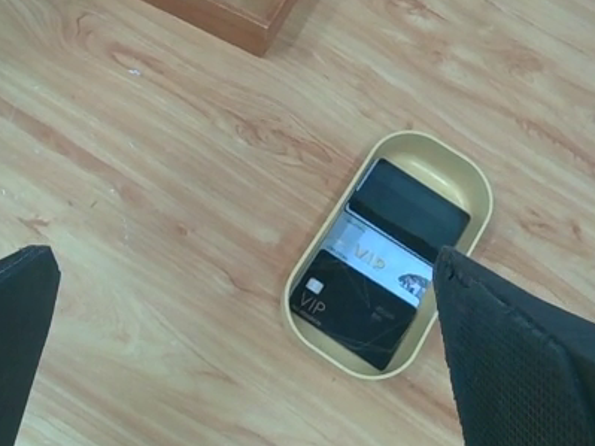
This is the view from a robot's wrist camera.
Relative to the camera, is point (531, 324) farther off than point (38, 0)?
=> nope
Estimate the distance between the camera and point (88, 57). Measure in cm. Answer in a sentence.
=> Relative to the camera, point (88, 57) sits at a depth of 52.3 cm.
Could you estimate how far point (476, 12) is from the camera? Measure in cm. Answer in a sentence.
=> From where the picture was taken, point (476, 12) is about 59.1 cm away.
Straight-line distance, point (309, 72) to point (531, 324)? Measure in cm. Answer in a sentence.
=> The actual distance between point (309, 72) and point (531, 324) is close to 47.5 cm.
How far are point (370, 263) and point (476, 12) from each other? Measure in cm. Answer in a sentence.
=> Measured point to point, point (370, 263) and point (476, 12) are 26.8 cm apart.
At what distance from the camera does point (397, 425) appear? Measure in cm. Tell me briefly.
=> Measured from the camera, point (397, 425) is 48.0 cm away.
Tell me the distance from the viewpoint to point (370, 263). Measure in cm. Answer in a sentence.
=> In this image, the depth of point (370, 263) is roughly 49.9 cm.
Point (309, 72) — depth? Measure in cm. Tell me briefly.
=> The camera sees point (309, 72) at a depth of 55.0 cm.
